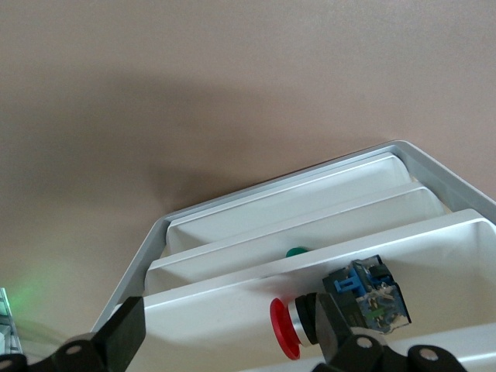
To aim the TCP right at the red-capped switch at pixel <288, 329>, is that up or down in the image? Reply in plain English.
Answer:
Direction: down.
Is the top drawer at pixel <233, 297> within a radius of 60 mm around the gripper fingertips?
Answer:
Yes
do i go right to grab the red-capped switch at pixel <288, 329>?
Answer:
Yes
